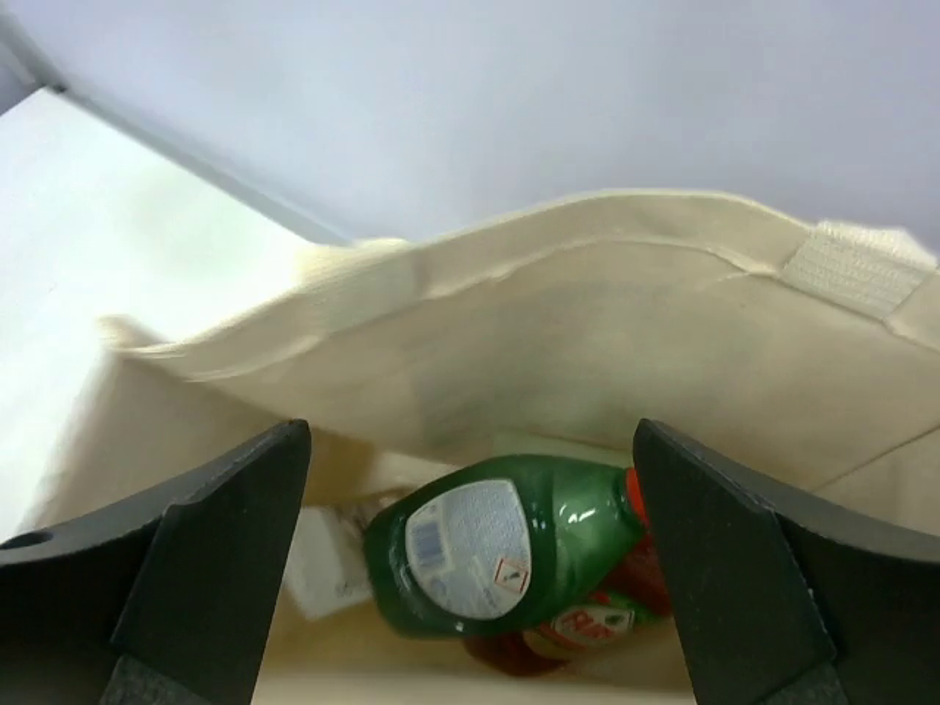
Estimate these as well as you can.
In which lateral direction, left or right, does the red bottle at <632, 598> sit relative to the gripper?
Answer:
right
What's the spacing between the jaw tips and the bag at <771, 323>? Give it in inches.
Answer:
6
